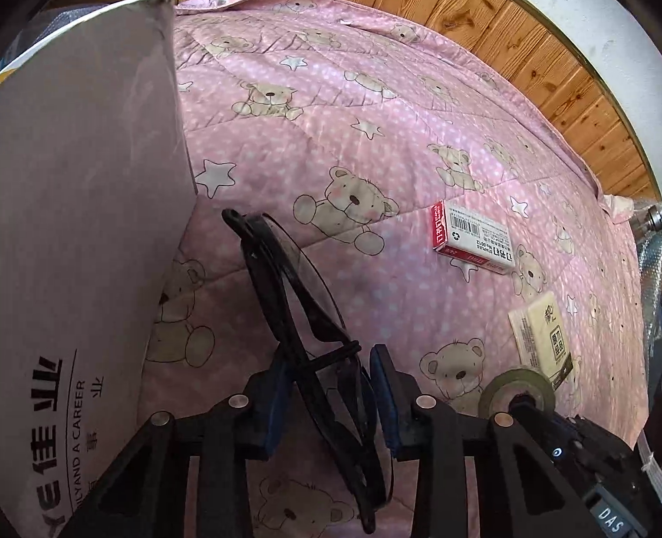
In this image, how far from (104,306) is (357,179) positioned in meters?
0.162

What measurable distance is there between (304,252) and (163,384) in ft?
0.334

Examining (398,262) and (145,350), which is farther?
(398,262)

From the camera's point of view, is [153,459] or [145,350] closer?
[153,459]

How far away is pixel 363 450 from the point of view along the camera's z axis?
102 millimetres

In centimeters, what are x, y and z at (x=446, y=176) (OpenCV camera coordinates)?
(9.9, -8.1, 20.5)

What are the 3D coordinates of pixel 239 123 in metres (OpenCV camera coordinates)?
(-0.068, -0.109, 0.171)

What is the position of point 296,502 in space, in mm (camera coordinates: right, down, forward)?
(-17, 114, 93)

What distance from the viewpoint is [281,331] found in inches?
4.34

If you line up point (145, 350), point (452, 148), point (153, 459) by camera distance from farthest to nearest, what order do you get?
point (452, 148)
point (145, 350)
point (153, 459)

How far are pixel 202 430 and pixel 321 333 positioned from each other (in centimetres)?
7.4

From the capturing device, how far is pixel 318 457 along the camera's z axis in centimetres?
10.6

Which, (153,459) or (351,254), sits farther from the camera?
(351,254)

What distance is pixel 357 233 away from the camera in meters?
0.158

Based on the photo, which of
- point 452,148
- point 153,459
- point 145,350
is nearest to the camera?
point 153,459

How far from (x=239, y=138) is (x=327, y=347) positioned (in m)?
0.150

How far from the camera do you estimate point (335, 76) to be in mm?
223

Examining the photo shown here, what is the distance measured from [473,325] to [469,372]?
3.2 centimetres

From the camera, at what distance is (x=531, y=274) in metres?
0.195

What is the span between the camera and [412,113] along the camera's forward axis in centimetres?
23.0

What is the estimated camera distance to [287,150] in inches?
6.70

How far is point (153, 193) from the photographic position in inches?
3.15

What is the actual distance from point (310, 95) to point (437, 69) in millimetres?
277
